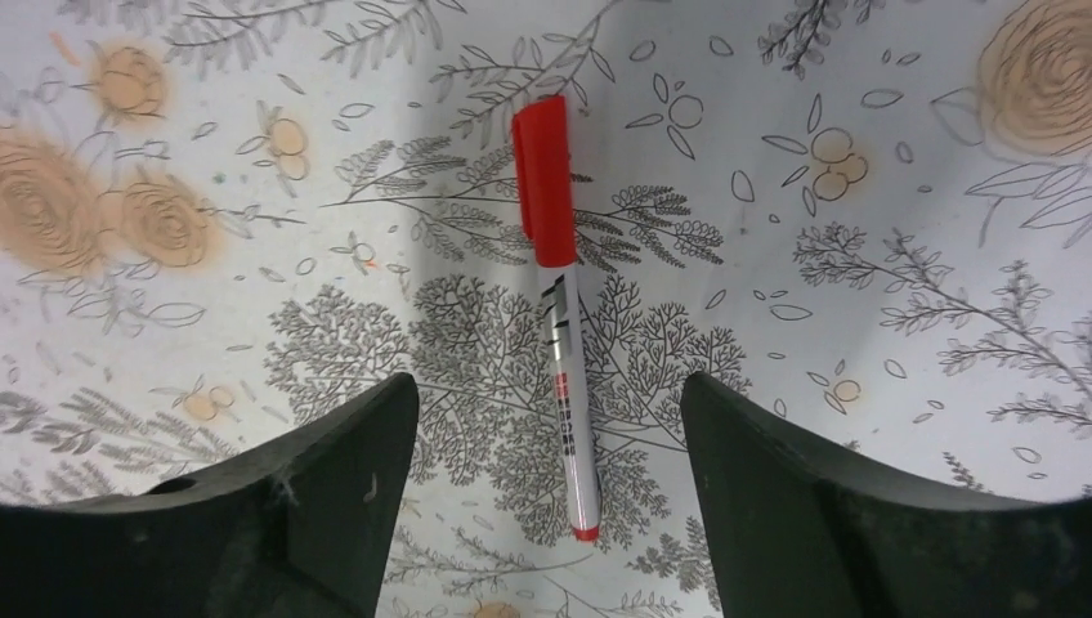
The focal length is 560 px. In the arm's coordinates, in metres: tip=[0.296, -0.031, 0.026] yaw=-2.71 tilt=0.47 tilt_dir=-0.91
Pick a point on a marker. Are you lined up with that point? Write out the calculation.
Marker: at (544, 180)
Where the gripper would land: (557, 347)
Error right in the image: about -0.002 m
Error up in the image: about 0.051 m
Image right, in the arm's axes = (cos(yaw), sin(yaw)) = (cos(-2.71), sin(-2.71)) = (-0.908, -0.418)
Image up, in the arm's axes = (-sin(yaw), cos(yaw)) = (0.418, -0.908)
Move = error right * image right + error up * image up = -0.002 * (-0.908, -0.418) + 0.051 * (0.418, -0.908) = (0.023, -0.045) m
Goal = tip + move = (0.296, -0.031) + (0.023, -0.045) = (0.319, -0.076) m
Length of the move = sqrt(0.023^2 + (-0.045)^2) = 0.051 m
Lined up (within 0.02 m)? 0.051 >= 0.02, so no
